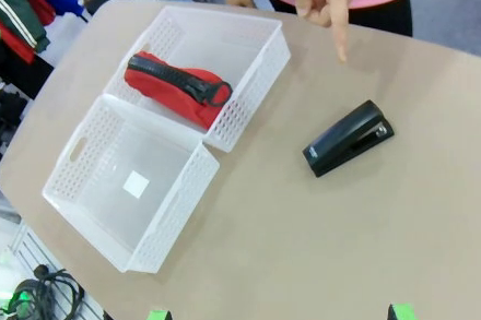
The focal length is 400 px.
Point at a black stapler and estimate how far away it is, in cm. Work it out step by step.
Pixel: (365, 128)
Endpoints: (306, 159), (383, 116)
Size in the image = sqrt((383 - 306)^2 + (159 - 116)^2) = 88 px
Actual size: about 11.2 cm
Distance from the camera = focal length * actual size / size in the image = 400 * 11.2 / 88 = 50.9 cm
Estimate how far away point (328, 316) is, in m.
0.460
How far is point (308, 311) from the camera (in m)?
0.470
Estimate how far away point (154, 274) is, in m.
0.576
